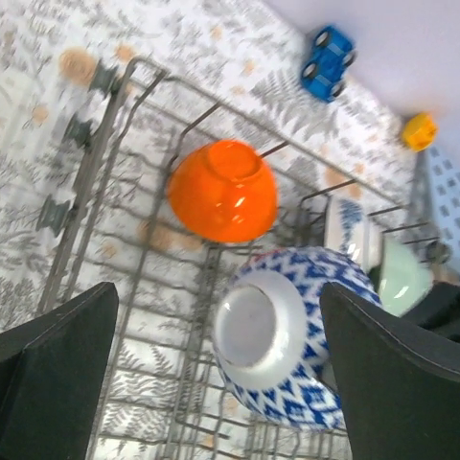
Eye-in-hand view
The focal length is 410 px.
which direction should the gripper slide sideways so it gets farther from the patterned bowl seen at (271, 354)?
left
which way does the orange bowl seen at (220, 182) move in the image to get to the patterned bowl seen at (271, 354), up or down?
down
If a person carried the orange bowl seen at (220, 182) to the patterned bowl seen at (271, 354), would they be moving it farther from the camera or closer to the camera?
closer
